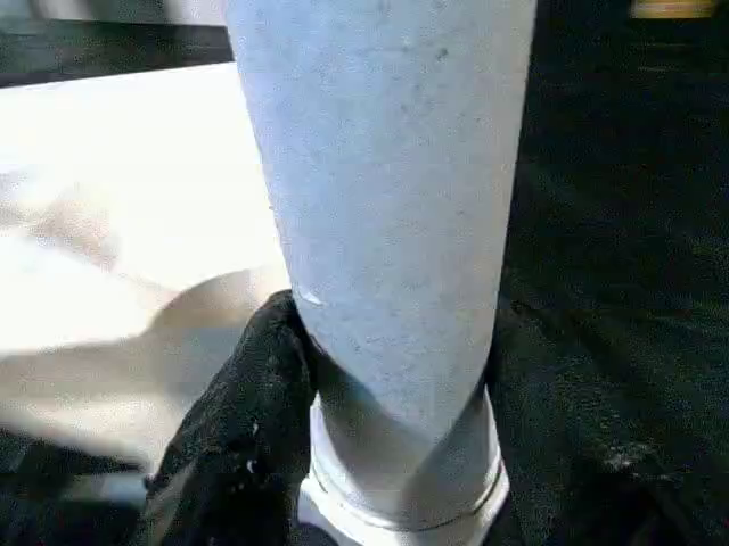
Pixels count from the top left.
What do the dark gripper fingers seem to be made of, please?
They seem to be made of a black, rubbery or plastic material.

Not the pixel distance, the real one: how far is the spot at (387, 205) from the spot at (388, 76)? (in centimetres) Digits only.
1.6

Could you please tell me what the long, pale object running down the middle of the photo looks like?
It looks like a pale tube or pipe with a wider collar at its lower end.

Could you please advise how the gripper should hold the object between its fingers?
Grip it evenly from both sides with gentle, steady pressure so that it doesn't slip or get crushed.

